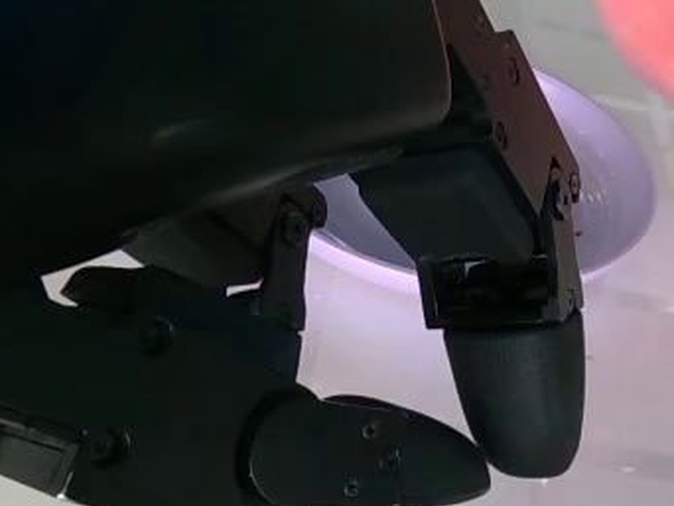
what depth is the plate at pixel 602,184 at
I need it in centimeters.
36.0 cm
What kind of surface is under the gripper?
A pale, shiny surface
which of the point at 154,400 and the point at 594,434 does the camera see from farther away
the point at 594,434
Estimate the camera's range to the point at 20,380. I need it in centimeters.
8.1 cm
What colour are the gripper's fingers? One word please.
Black
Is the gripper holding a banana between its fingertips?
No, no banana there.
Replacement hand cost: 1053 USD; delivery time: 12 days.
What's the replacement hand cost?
The replacement hand costs 1053 USD.
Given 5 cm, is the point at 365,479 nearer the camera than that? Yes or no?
no
